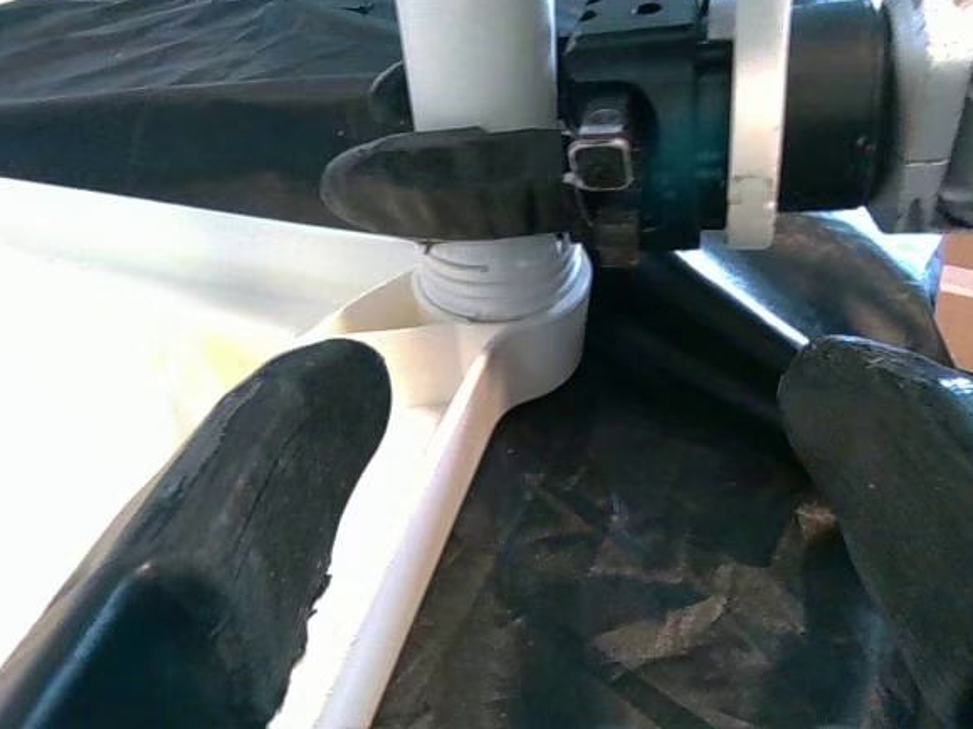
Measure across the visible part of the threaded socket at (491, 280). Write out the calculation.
Physical span ~ 4.9 cm
Endpoints: (412, 287), (590, 273)
Span in the image = sqrt((590 - 412)**2 + (287 - 273)**2) = 179 px
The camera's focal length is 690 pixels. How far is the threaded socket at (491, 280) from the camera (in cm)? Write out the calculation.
Distance = focal length * physical span / span in the image = 690 * 4.9 / 179 = 18.9 cm
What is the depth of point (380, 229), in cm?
16.1
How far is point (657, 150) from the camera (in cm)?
13.9
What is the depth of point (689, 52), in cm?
13.0
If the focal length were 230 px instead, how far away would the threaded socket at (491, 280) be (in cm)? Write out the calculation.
Distance = focal length * physical span / span in the image = 230 * 4.9 / 179 = 6.3 cm
